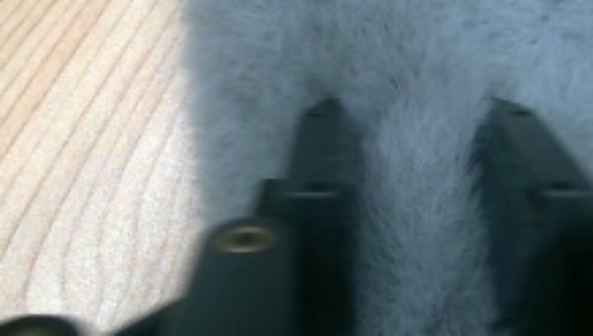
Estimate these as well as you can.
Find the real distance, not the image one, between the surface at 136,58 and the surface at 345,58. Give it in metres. around 0.051 m
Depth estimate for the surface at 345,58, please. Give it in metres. around 0.114 m
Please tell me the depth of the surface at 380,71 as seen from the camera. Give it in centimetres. around 11.1 cm
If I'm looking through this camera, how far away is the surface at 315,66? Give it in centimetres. around 11.4 cm
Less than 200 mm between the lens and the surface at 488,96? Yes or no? yes
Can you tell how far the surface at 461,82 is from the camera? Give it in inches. around 4.2 in
